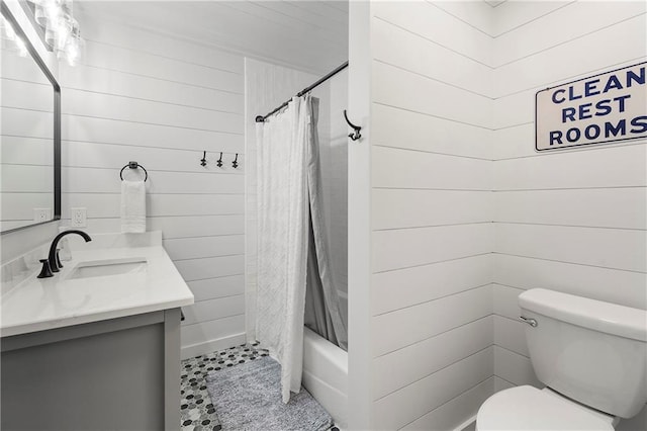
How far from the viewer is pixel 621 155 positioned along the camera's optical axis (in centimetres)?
122

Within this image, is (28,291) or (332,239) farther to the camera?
(332,239)

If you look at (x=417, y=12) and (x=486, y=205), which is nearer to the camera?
(x=417, y=12)

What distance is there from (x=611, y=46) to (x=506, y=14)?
0.55 metres

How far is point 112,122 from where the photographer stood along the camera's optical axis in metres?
2.01

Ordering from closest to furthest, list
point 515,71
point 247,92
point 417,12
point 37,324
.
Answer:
point 37,324
point 417,12
point 515,71
point 247,92

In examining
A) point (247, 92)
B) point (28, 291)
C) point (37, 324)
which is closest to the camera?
point (37, 324)

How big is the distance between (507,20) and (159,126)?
230 centimetres

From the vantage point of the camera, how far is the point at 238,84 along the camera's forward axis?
2457 millimetres

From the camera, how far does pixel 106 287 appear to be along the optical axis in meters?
1.12

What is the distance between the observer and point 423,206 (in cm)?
134

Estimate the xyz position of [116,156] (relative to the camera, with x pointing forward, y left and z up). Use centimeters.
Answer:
(203, 141, 40)

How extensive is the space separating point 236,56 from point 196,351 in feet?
7.83

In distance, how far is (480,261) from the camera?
160cm

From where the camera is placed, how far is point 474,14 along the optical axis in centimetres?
155

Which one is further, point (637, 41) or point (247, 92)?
point (247, 92)

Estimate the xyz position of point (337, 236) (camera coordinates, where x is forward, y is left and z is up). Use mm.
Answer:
(2066, -95, -145)

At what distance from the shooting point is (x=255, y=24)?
2.05 m

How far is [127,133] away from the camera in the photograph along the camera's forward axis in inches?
81.1

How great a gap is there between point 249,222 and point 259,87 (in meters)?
1.15

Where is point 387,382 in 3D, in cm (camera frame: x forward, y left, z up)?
(125, -27, -70)

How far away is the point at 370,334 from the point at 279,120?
1.55m

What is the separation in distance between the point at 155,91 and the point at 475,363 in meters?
2.70
